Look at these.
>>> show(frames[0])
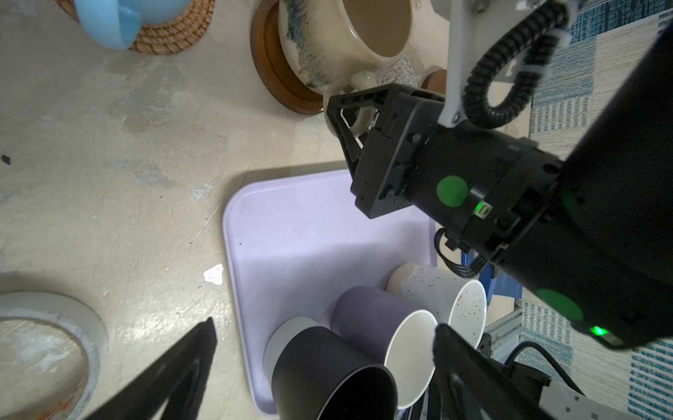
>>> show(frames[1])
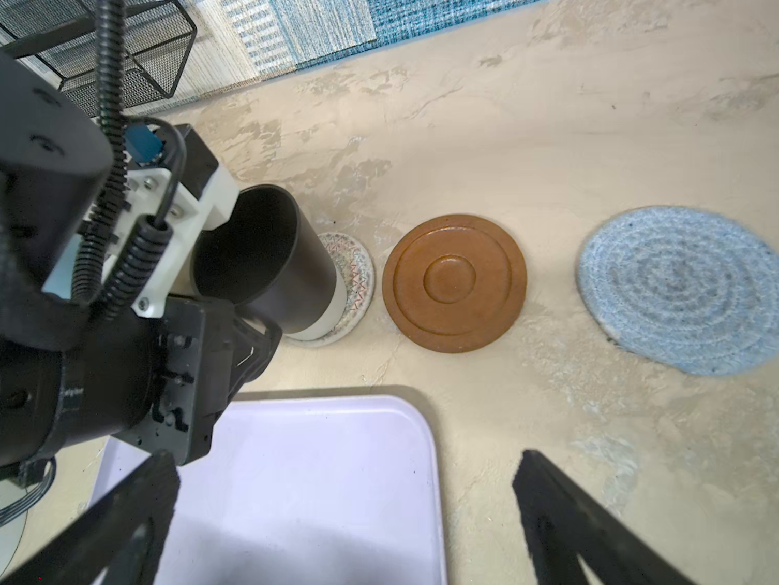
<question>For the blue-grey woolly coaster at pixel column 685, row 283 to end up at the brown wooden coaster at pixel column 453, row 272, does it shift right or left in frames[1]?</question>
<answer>Left</answer>
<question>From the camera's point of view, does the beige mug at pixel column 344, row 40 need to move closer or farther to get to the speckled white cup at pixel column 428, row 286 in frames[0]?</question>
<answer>Farther</answer>
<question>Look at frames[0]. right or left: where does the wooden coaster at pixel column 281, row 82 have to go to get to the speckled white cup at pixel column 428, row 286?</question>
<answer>Right</answer>
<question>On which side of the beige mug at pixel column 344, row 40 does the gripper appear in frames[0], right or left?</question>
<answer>Left</answer>
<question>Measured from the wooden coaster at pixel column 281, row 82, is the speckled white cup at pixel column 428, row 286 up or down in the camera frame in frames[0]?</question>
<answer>Down</answer>
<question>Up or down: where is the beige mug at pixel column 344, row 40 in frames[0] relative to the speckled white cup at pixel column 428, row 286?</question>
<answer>Up</answer>
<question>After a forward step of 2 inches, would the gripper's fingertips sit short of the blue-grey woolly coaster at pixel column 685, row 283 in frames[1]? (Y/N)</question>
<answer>Y</answer>
